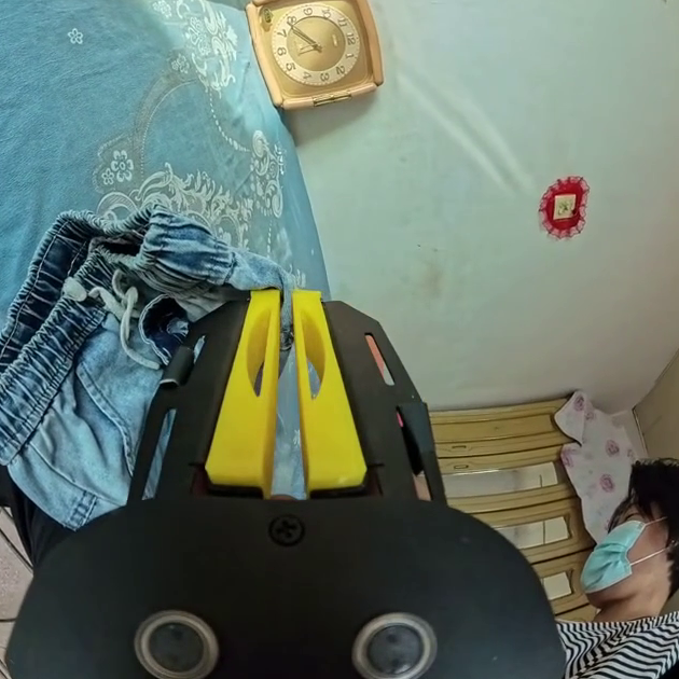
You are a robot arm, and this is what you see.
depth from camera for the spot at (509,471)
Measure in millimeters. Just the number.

2103

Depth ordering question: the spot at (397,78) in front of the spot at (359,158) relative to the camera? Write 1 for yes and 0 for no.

1

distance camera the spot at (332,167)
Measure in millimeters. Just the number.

1151

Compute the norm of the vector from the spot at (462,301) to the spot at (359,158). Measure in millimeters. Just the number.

949

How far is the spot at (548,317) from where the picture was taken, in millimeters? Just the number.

1648

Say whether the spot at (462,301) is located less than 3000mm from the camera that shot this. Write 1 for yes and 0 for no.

1

